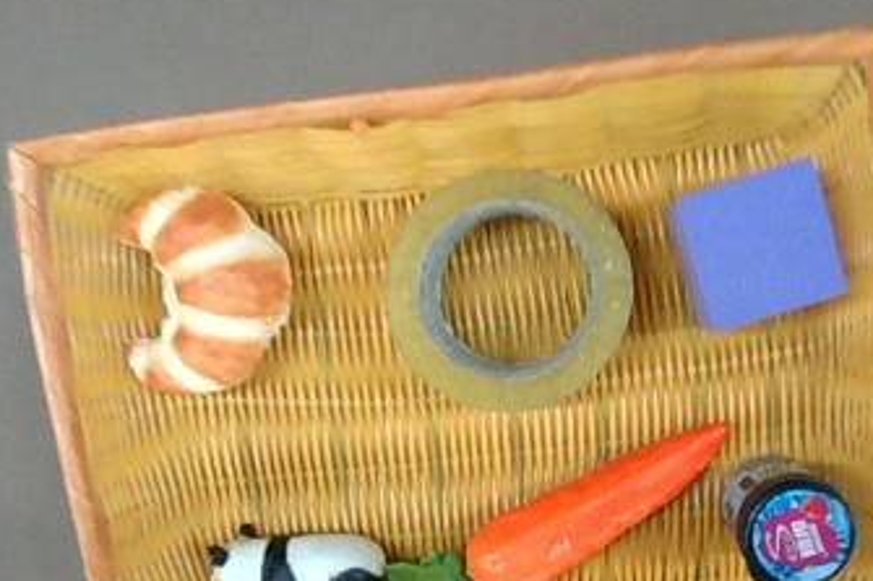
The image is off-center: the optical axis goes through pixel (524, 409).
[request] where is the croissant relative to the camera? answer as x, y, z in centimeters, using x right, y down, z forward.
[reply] [-13.8, -6.5, 46.2]
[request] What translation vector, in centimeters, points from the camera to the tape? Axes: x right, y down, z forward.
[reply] [-2.3, -9.3, 45.1]
